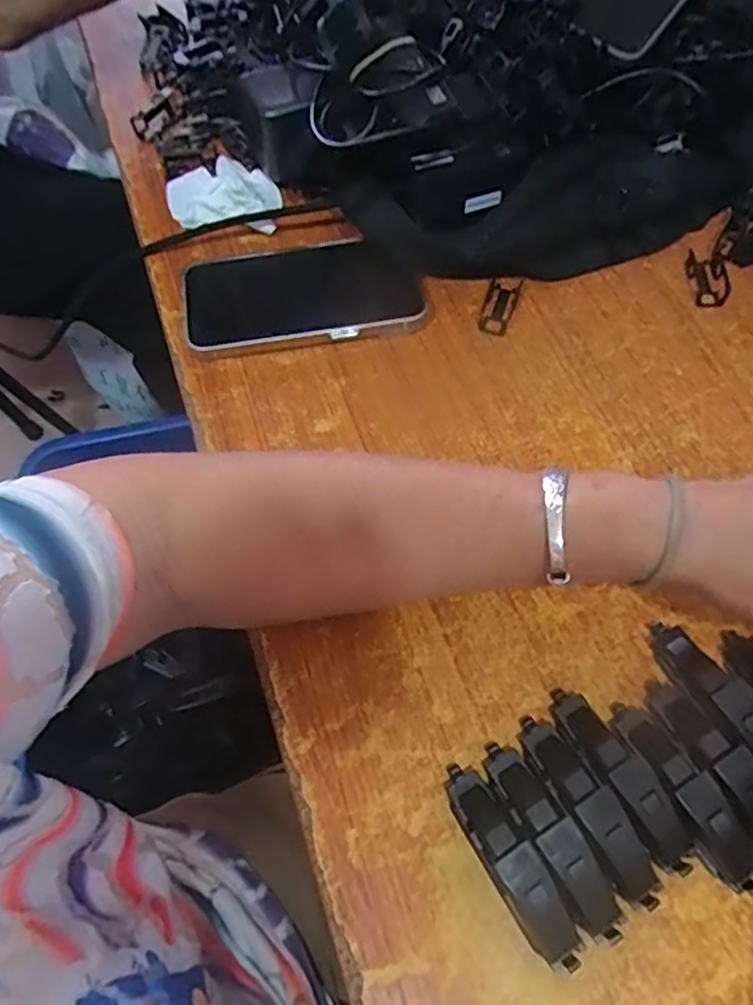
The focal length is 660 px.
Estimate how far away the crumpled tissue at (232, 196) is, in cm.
44.3
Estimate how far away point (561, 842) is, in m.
0.264
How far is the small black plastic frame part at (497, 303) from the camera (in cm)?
41.4
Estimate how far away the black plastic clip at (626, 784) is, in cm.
28.4
